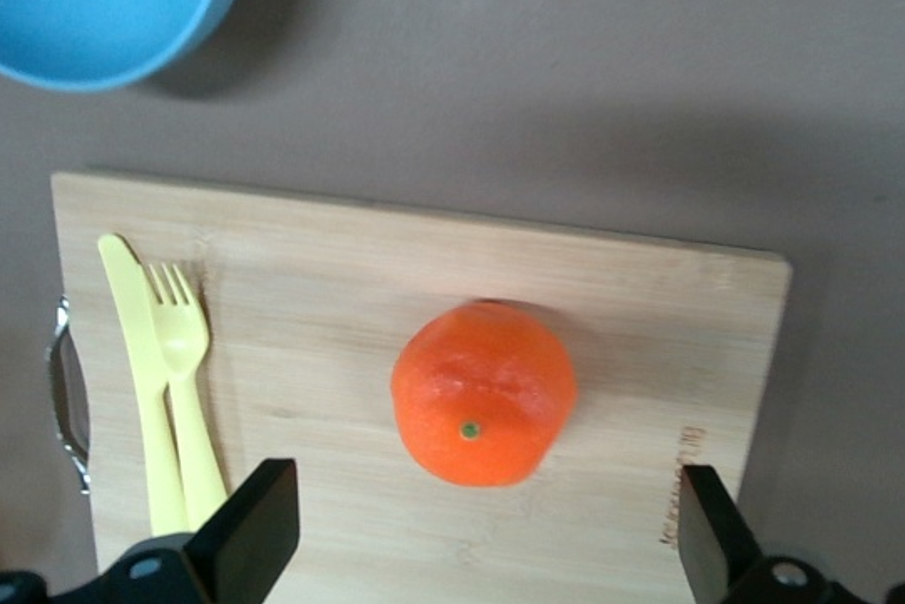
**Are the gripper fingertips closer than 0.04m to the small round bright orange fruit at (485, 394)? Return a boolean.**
False

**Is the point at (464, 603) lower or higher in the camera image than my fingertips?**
Lower

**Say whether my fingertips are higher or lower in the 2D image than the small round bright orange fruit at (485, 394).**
Lower

